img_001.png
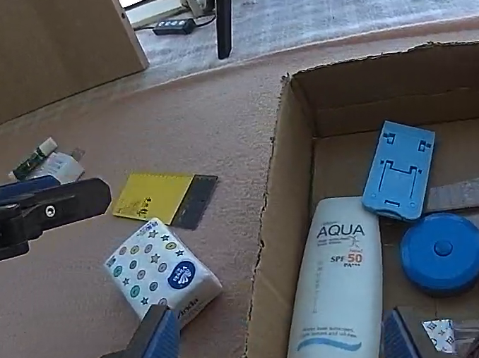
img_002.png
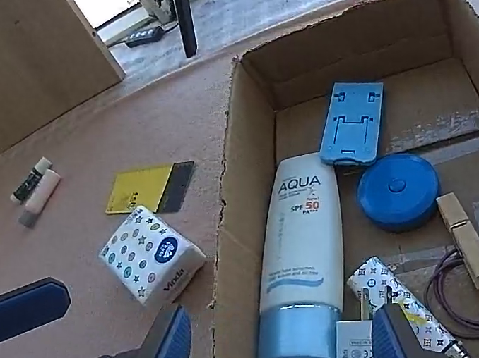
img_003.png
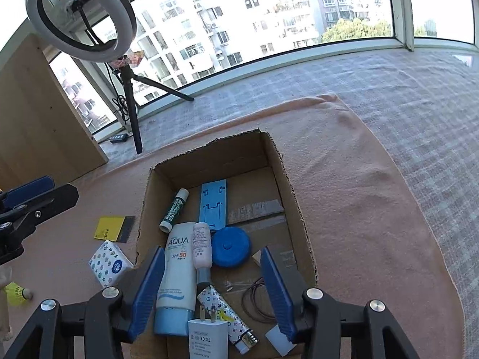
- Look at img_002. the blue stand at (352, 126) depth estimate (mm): 286
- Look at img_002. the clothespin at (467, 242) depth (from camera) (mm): 210
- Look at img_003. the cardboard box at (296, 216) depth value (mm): 194
